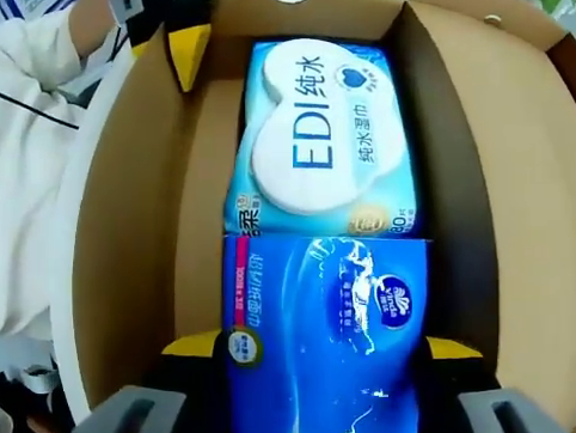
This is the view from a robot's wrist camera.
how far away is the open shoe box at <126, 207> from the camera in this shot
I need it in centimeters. 10 centimeters or so.
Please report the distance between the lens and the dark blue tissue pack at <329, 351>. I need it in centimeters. It's 9 centimeters away.
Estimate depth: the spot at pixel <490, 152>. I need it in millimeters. Somewhere near 73 millimeters.
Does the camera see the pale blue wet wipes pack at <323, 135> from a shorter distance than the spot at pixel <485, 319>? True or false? False.
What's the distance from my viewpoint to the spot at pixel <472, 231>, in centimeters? Maybe 8 centimeters.
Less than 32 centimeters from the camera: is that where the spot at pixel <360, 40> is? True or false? True.
